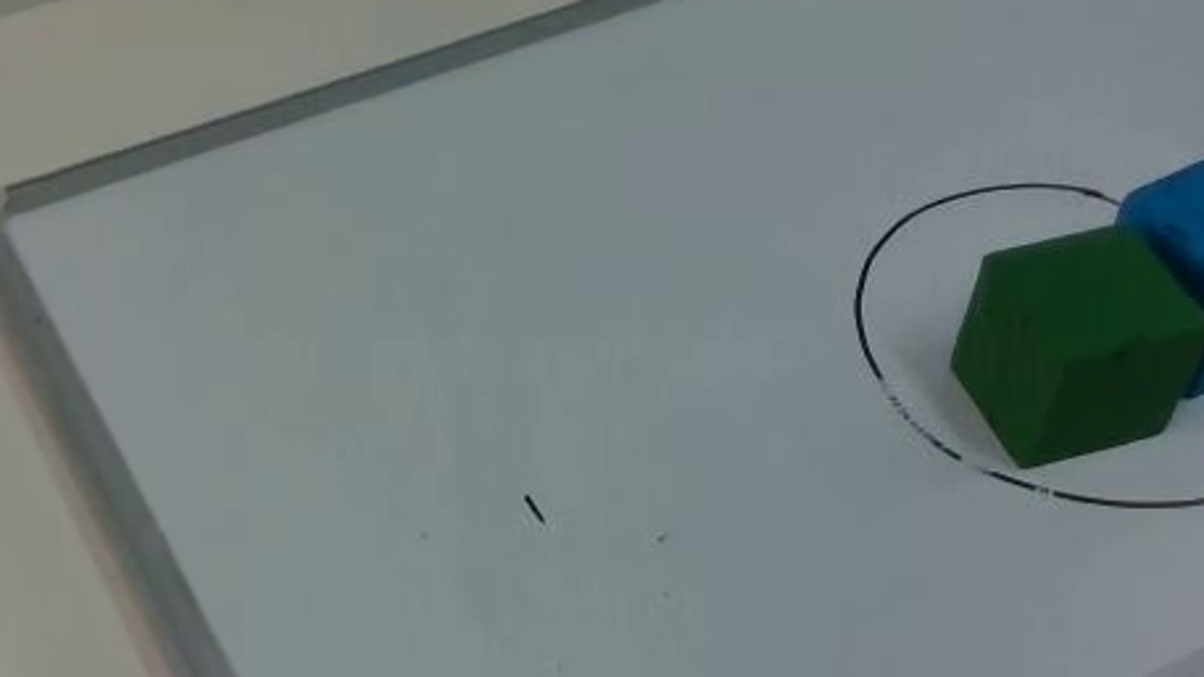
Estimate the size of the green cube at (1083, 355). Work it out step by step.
Actual size ≈ 6.6 cm
Opposite edges: (1055, 240), (1106, 445)
Apparent size = √((1106 - 1055)² + (445 - 240)²) = 211 px
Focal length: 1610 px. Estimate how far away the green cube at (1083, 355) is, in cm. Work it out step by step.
Distance = focal length · actual size / apparent size = 1610 · 6.6 / 211 = 50.4 cm
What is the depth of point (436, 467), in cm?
52.2
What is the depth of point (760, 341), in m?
0.556
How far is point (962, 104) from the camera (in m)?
0.638
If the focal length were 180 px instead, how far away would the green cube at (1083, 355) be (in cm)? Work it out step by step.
Distance = focal length · actual size / apparent size = 180 · 6.6 / 211 = 5.6 cm
